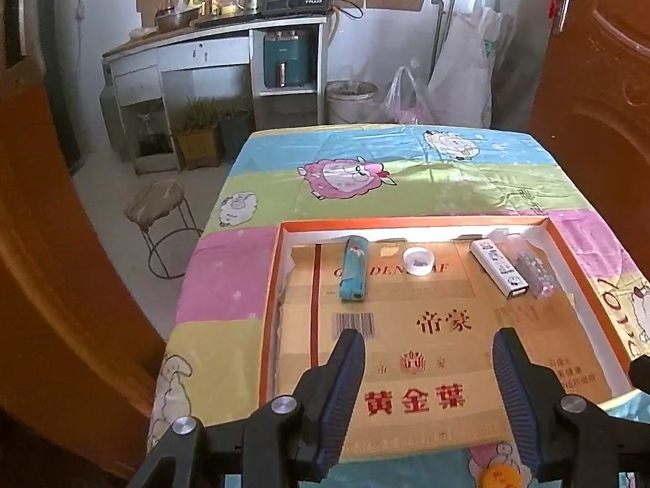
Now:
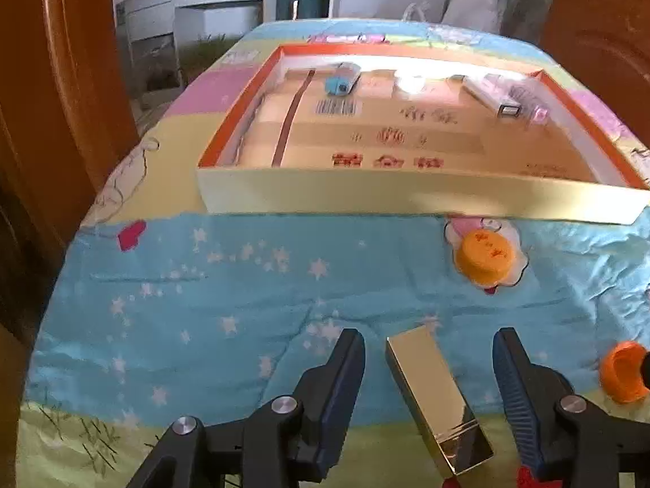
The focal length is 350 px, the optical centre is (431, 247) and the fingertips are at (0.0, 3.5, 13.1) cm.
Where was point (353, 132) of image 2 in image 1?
[378, 362]
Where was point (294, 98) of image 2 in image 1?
[311, 312]
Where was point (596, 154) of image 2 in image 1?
[598, 333]
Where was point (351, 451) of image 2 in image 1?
out of view
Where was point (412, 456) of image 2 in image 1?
out of view
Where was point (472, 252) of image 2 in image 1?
out of view
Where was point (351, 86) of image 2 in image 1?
[365, 289]
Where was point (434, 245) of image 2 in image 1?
[460, 479]
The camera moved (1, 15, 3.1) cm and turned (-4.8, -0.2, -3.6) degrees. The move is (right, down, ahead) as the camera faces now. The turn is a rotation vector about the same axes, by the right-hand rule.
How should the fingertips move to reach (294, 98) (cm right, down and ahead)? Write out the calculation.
In image 1: (311, 312)
Lens distortion: too large to triangulate
Depth ≈ 26.1 cm
Right of the camera ≈ -11.7 cm
Down from the camera ≈ -12.6 cm
Offset = (right, down, depth) - fingertips = (-11.7, -12.6, 26.1) - (0.0, 3.5, 13.1) = (-11.7, -16.1, 13.0) cm
Is that point where the fingertips would close? no
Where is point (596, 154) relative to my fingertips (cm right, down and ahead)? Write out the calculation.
In image 1: (598, 333)
Lens distortion: too large to triangulate
Depth ≈ 27.9 cm
Right of the camera ≈ 14.7 cm
Down from the camera ≈ -8.3 cm
Offset = (right, down, depth) - fingertips = (14.7, -8.3, 27.9) - (0.0, 3.5, 13.1) = (14.7, -11.8, 14.8) cm
Is that point where the fingertips would close? no
